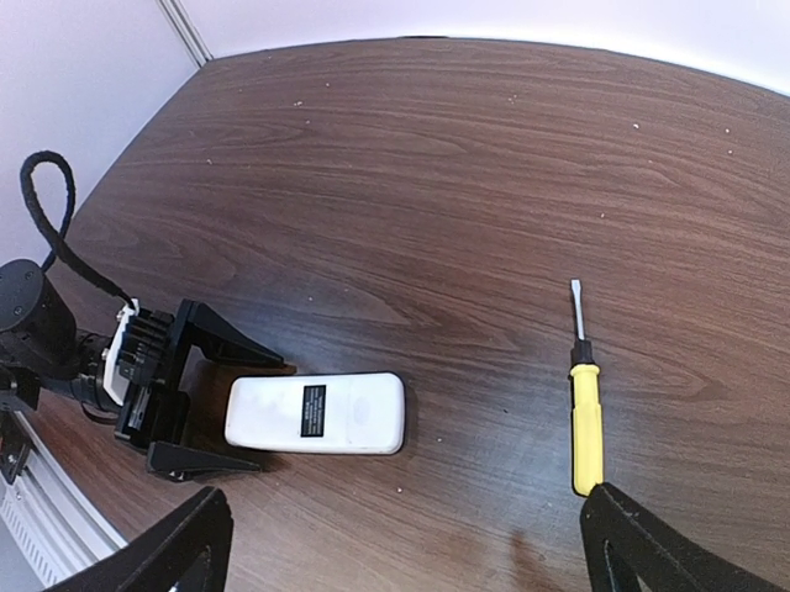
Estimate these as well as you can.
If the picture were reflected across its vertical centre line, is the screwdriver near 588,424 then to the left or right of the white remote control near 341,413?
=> left
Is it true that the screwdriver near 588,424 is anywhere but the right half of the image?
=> no
